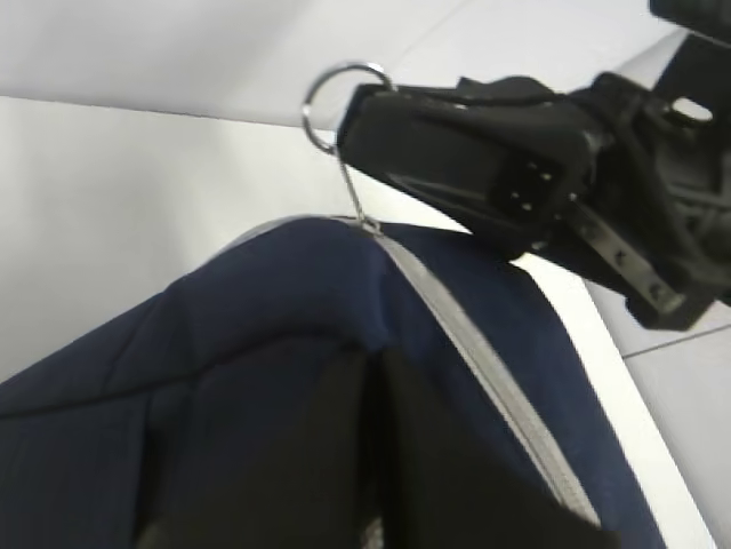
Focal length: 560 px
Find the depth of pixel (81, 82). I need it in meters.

Approximately 0.349 meters

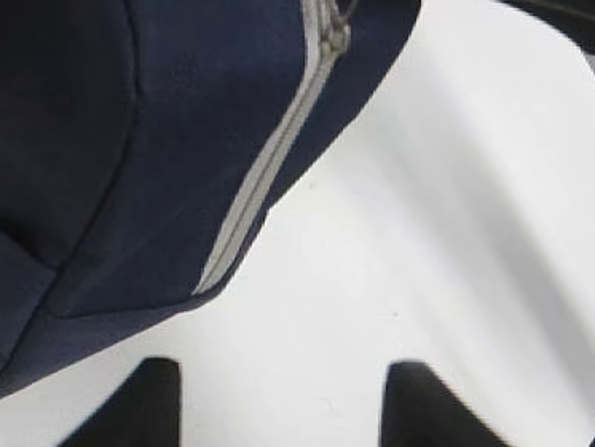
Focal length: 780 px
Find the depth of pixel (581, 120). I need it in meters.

Approximately 0.742 meters

